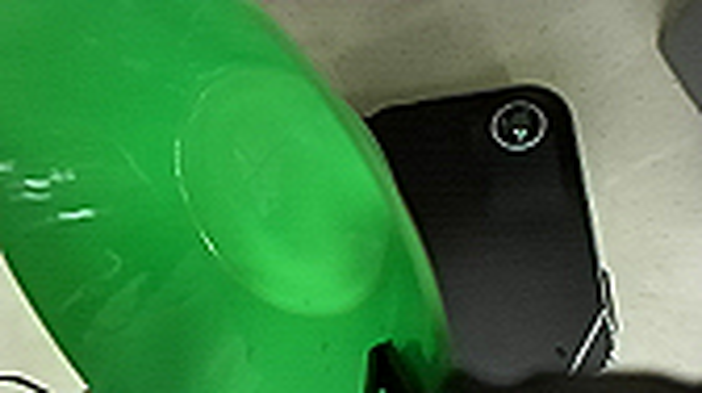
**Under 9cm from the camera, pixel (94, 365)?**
No.

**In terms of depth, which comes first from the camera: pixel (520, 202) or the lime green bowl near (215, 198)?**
The lime green bowl near (215, 198), it seems.

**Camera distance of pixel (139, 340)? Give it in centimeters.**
The camera is 18.8cm from pixel (139, 340).

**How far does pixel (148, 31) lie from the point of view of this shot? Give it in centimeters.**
That's 15.1cm.

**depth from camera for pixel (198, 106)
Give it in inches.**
About 7.0in from the camera.

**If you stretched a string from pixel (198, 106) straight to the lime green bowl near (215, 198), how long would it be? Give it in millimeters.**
That's roughly 45mm.

